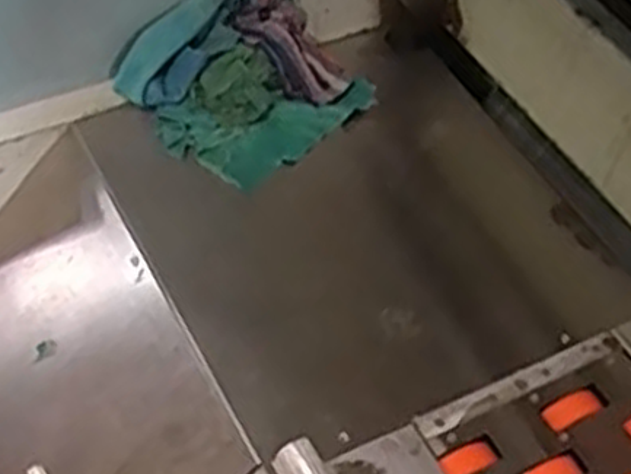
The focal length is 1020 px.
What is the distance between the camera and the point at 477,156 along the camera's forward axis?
4.196 ft

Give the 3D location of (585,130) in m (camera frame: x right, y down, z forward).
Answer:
(0.317, -0.126, 1.216)

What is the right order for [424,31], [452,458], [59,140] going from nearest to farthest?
[452,458], [59,140], [424,31]

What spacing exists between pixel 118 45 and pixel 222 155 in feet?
0.630

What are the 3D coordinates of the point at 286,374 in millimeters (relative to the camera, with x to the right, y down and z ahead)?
(-30, 139, 1047)

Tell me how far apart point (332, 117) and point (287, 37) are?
0.127 metres

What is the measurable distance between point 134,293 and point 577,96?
22.22 inches

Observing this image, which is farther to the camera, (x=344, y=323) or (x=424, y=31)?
(x=424, y=31)

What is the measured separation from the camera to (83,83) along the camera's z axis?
125.9cm

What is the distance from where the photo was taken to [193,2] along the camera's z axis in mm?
1260

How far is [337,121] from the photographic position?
1.281m

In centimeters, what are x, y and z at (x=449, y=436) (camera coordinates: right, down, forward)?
(13.2, 19.7, 102.9)

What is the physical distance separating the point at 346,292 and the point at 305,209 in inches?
4.99

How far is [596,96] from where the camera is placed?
118.7 centimetres

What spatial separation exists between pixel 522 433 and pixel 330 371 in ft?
0.661

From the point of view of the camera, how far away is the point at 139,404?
42.84 inches

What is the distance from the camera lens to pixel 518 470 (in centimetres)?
101.9

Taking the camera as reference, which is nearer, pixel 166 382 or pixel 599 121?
pixel 166 382

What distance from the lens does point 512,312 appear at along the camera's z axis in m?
1.134

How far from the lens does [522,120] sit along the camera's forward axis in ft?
4.494

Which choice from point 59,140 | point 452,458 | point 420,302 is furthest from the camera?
point 59,140

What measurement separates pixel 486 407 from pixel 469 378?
35mm

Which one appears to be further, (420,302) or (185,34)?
(185,34)
